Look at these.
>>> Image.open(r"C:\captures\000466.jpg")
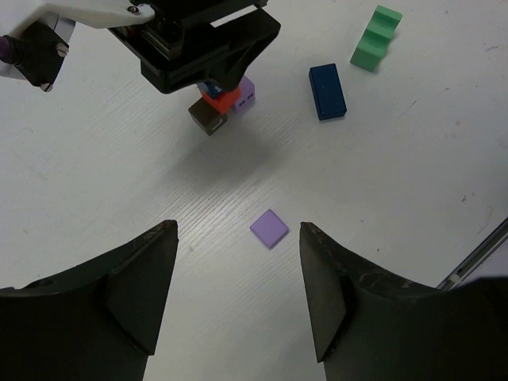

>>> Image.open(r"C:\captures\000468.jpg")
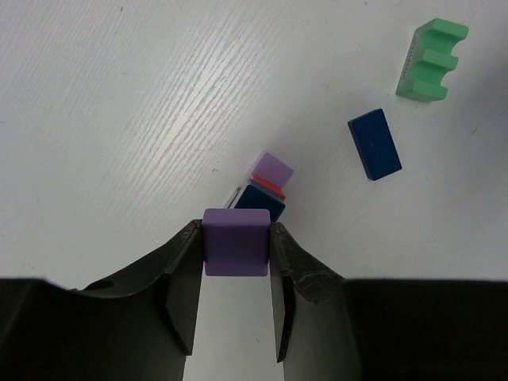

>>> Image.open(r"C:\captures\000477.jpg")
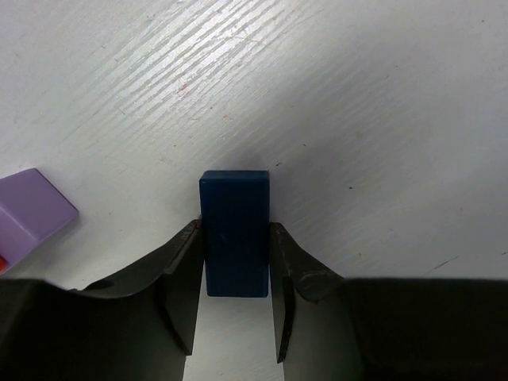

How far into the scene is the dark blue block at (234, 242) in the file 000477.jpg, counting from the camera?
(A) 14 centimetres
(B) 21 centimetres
(A)
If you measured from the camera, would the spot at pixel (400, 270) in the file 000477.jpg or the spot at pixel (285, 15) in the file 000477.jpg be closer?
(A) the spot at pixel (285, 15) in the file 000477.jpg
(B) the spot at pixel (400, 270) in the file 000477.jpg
(A)
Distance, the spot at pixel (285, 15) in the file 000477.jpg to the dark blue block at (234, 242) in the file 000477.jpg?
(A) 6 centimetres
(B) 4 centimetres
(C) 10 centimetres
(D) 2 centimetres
(C)
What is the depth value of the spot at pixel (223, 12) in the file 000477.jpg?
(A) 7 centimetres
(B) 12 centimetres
(B)
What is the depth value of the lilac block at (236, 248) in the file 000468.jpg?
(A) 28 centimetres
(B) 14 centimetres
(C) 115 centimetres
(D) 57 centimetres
(B)
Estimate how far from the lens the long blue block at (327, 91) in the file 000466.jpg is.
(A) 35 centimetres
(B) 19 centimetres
(A)
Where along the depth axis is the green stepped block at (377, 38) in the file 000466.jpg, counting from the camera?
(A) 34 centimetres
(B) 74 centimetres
(A)
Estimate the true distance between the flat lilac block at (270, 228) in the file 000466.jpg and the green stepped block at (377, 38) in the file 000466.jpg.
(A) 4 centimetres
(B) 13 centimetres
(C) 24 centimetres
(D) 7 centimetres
(C)
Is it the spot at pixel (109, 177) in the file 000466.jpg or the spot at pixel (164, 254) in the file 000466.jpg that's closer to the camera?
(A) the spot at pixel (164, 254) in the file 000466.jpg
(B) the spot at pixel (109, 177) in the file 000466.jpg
(A)
